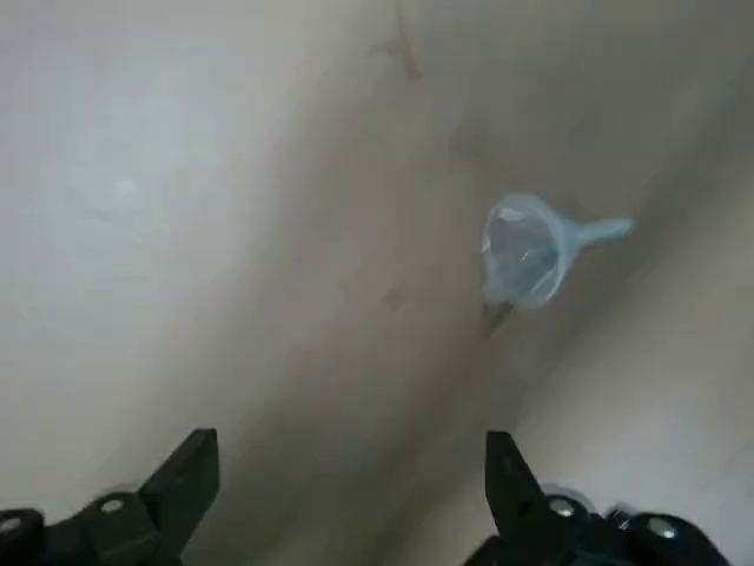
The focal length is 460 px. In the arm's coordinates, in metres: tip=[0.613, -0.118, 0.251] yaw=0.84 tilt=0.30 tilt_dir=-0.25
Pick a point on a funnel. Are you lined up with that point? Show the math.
Funnel: at (530, 248)
Where the gripper would land: (332, 238)
Gap right in the image ≈ 0.178 m
Gap up in the image ≈ -0.017 m
Image right, in the arm's axes = (cos(yaw), sin(yaw)) = (cos(0.84), sin(0.84)) = (0.667, 0.745)
Image up, in the arm's axes = (-sin(yaw), cos(yaw)) = (-0.745, 0.667)
Move = gap right * image right + gap up * image up = 0.178 * (0.667, 0.745) + (-0.017) * (-0.745, 0.667) = (0.131, 0.121) m
New position = tip + move = (0.613, -0.118) + (0.131, 0.121) = (0.744, 0.003) m
Length of the move = sqrt(0.131^2 + 0.121^2) = 0.178 m
Lined up (within 0.02 m)? 0.178 >= 0.02, so no
